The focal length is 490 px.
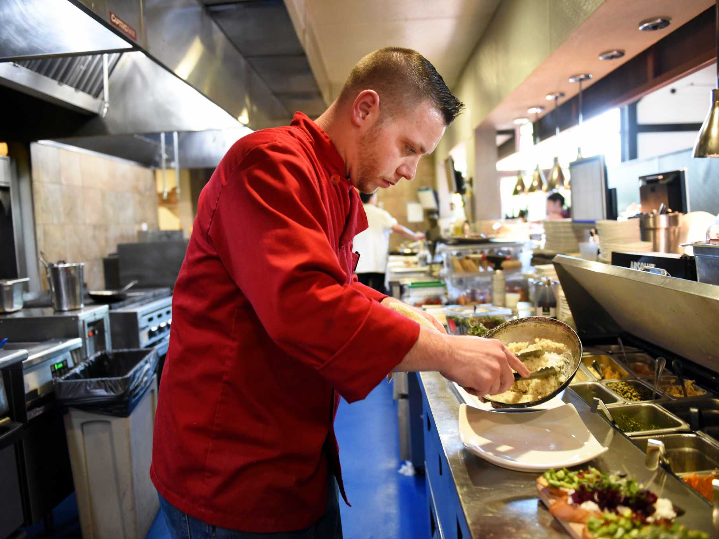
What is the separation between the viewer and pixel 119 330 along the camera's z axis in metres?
3.54

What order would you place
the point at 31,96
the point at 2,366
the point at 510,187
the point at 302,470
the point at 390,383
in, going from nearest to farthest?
the point at 302,470, the point at 2,366, the point at 31,96, the point at 390,383, the point at 510,187

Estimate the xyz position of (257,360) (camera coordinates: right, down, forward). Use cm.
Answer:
(-22, 19, 106)

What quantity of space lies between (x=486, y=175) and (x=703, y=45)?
3.45m

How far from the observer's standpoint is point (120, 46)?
2.02 m

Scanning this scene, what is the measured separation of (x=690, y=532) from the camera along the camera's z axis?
2.57 feet

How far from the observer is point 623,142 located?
813 cm

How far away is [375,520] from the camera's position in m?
2.66

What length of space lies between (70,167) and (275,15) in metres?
3.45

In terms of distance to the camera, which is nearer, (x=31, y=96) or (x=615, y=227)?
(x=615, y=227)

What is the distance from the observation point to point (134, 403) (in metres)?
2.43

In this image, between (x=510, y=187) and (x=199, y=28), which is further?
(x=510, y=187)

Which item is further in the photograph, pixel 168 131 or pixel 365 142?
pixel 168 131

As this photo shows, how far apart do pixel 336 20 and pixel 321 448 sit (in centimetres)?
462

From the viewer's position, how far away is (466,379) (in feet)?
3.33

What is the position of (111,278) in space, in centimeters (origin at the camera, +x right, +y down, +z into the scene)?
(-290, 10, 576)

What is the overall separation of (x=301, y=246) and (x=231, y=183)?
21cm

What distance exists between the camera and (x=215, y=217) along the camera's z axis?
1024mm

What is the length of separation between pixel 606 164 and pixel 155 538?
354cm

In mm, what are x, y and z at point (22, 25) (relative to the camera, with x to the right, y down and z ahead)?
(-1362, -986, 1995)

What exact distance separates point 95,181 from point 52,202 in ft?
3.01

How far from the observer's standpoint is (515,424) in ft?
4.43

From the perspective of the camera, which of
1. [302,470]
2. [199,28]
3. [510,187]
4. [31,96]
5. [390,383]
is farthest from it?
[510,187]
